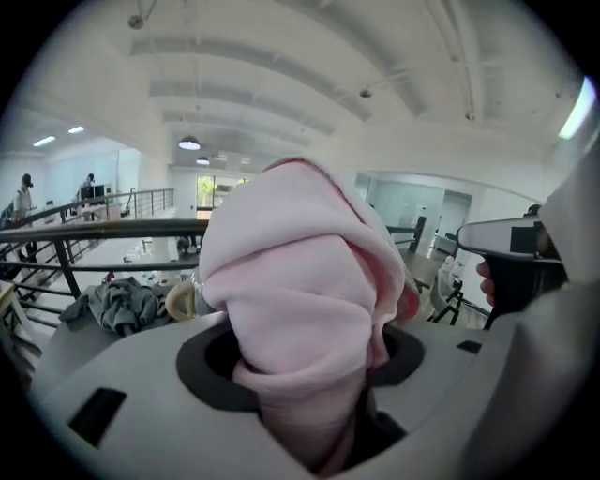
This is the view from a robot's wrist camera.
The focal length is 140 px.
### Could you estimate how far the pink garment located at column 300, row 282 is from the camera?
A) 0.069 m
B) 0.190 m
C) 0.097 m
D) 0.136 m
A) 0.069 m

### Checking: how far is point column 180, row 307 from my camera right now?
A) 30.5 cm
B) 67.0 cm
A) 30.5 cm

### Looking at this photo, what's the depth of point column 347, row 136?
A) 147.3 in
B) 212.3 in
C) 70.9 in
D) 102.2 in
A) 147.3 in

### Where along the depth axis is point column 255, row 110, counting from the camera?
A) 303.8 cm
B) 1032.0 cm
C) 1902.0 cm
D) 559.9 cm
A) 303.8 cm

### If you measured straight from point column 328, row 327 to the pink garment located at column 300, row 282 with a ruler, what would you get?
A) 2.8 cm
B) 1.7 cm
A) 2.8 cm

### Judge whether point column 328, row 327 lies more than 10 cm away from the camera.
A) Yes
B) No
B) No

